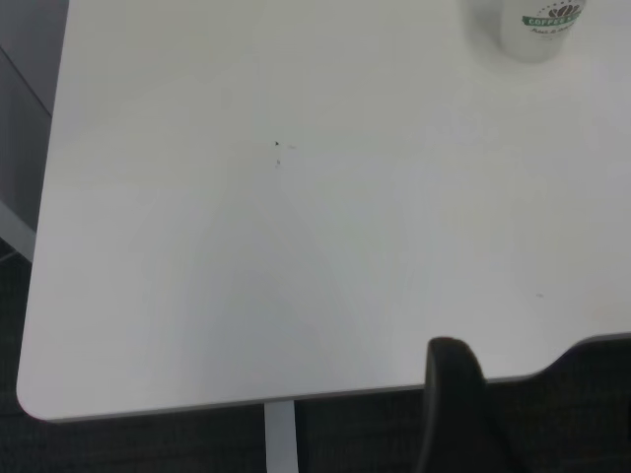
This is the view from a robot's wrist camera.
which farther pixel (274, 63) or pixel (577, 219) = pixel (274, 63)
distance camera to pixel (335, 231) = 53.0cm
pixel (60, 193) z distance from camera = 56.3cm
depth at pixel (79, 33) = 64.6cm
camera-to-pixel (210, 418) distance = 132.0cm
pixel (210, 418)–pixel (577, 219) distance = 100.6cm
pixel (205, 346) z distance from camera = 49.2cm
